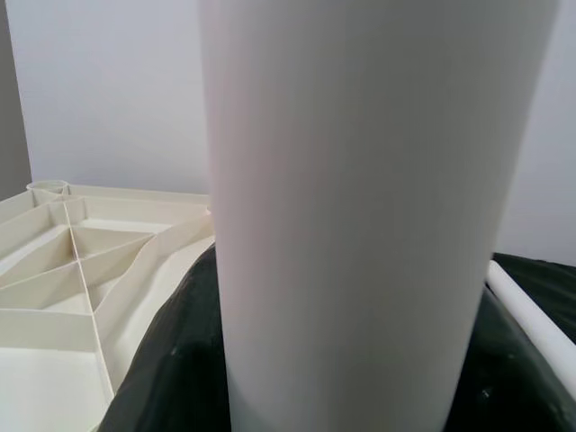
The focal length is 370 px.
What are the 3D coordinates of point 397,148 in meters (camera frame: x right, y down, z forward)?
(0.015, -0.008, 0.049)

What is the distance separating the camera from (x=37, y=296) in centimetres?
30.7

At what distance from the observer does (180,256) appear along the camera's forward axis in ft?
1.34

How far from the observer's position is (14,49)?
611 millimetres

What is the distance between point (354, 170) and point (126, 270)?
1.229 feet

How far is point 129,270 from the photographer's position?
1.161 ft

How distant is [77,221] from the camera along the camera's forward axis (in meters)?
0.49

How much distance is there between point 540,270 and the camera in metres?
0.51

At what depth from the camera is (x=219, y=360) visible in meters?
0.06

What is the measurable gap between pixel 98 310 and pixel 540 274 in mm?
533

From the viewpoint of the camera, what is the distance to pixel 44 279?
0.32 m

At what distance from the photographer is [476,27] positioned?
4.4cm

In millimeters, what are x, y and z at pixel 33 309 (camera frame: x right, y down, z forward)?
(-209, 80, 297)

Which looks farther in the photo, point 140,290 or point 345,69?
point 140,290

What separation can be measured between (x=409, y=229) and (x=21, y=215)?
514 millimetres

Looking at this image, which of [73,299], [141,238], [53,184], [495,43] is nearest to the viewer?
[495,43]

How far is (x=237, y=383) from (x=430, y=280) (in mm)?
36

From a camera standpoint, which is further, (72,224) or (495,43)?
(72,224)

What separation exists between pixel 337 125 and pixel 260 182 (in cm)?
1.4

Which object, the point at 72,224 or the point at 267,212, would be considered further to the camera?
the point at 72,224

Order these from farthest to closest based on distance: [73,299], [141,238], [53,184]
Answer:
[53,184]
[141,238]
[73,299]

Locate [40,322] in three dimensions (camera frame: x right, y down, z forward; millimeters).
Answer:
(-184, 82, 268)
